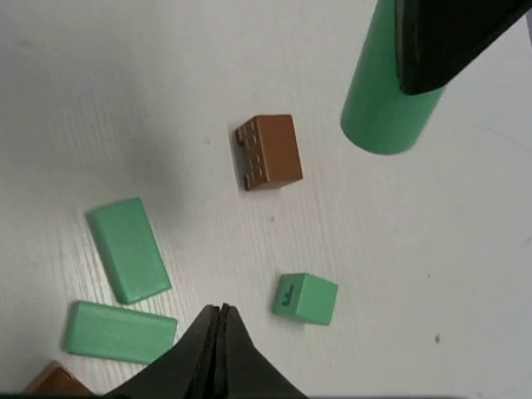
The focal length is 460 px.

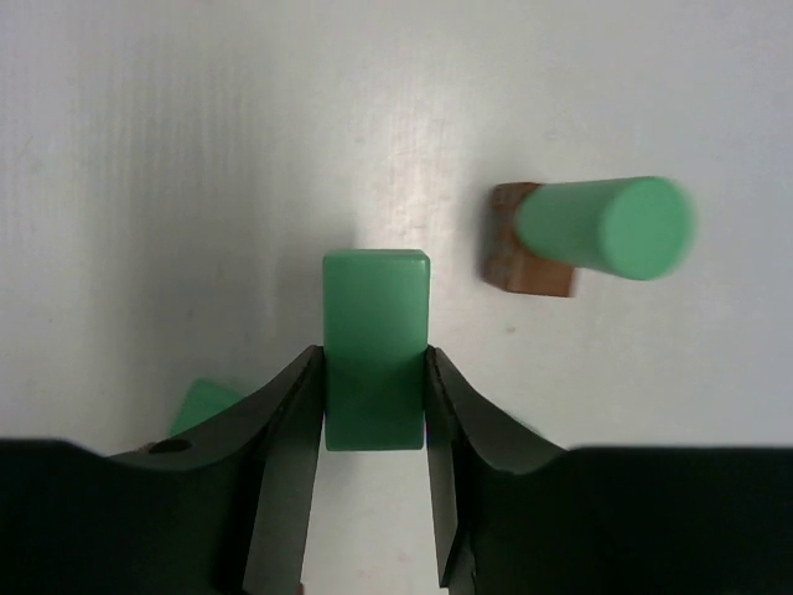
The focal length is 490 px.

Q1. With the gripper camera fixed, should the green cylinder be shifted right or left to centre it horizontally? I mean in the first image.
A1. Left

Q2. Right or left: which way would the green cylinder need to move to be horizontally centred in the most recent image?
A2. Left

